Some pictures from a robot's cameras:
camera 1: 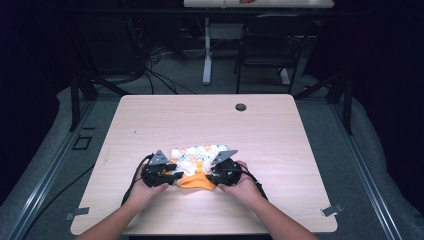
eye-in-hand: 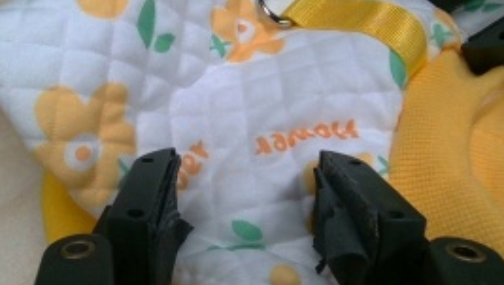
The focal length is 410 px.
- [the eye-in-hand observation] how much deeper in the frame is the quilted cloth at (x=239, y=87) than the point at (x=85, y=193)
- 2.1 centimeters
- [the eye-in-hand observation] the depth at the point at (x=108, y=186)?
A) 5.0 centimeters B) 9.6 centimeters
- B
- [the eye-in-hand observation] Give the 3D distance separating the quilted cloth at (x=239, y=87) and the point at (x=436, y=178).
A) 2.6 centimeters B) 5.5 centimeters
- B
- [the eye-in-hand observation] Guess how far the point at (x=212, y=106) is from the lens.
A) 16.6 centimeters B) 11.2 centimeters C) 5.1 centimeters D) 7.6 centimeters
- B
